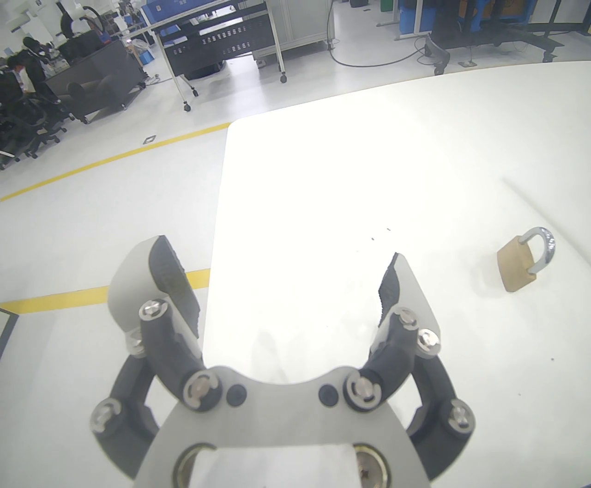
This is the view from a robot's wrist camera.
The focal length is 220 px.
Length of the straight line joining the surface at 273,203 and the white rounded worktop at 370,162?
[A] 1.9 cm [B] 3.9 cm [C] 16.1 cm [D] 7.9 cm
C
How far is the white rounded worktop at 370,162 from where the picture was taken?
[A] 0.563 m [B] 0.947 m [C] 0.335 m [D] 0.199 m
C
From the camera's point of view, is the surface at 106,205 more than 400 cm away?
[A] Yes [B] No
B
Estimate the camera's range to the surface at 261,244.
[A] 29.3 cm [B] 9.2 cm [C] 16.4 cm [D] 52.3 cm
A
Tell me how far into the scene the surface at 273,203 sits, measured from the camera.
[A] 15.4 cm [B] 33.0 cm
B
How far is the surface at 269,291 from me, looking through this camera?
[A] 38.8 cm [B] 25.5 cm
B
